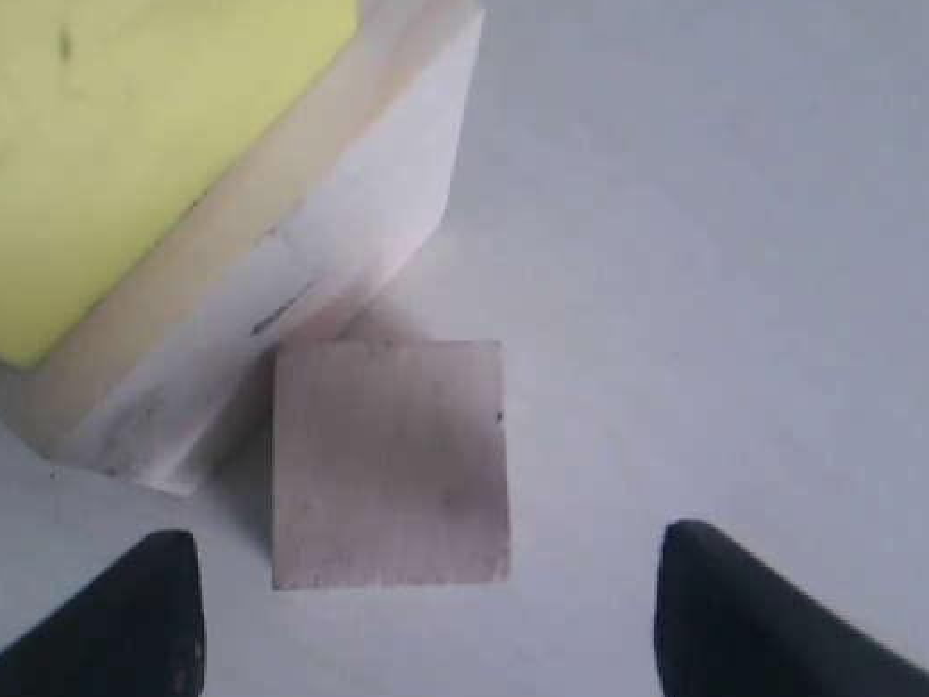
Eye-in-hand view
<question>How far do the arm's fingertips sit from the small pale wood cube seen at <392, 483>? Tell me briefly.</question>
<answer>Straight-line range from the fingertips to the small pale wood cube seen at <392, 483>: 2.6 centimeters.</answer>
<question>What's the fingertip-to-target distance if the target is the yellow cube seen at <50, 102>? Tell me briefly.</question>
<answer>From the end effector fingertips to the yellow cube seen at <50, 102> it is 7.8 centimeters.</answer>
